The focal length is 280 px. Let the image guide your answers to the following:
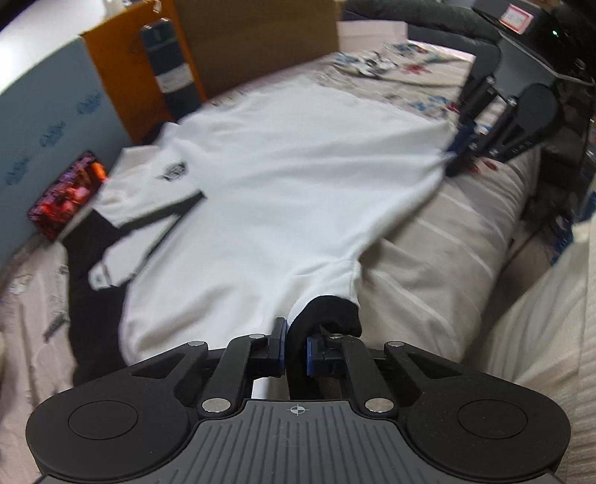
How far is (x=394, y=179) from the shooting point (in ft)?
0.809

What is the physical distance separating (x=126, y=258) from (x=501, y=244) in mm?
367

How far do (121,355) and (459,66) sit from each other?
0.716 meters

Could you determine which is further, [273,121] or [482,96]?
[273,121]

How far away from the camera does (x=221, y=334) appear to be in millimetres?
178

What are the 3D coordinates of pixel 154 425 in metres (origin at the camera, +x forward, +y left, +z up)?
(0.048, 0.033, -0.038)

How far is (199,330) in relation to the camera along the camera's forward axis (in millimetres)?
184

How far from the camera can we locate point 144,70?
39.8 cm

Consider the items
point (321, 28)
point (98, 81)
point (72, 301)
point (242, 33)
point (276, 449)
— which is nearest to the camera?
point (276, 449)

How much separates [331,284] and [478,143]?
0.186 m

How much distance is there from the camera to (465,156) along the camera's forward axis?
21.9 centimetres

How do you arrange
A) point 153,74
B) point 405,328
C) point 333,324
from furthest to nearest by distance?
point 153,74 → point 405,328 → point 333,324

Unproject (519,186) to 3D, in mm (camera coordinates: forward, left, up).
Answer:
(240, -256, 81)

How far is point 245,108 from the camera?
38.4 cm

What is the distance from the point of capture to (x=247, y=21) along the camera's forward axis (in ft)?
1.496

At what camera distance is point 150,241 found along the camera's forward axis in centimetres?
25.9

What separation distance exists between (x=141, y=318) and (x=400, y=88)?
503 millimetres

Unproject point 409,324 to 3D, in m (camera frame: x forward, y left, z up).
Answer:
(0.165, -0.070, -0.044)

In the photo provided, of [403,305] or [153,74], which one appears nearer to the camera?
[403,305]

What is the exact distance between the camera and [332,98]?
0.386 metres

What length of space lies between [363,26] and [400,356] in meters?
0.902

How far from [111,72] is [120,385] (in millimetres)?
586

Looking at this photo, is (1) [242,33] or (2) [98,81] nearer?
(2) [98,81]
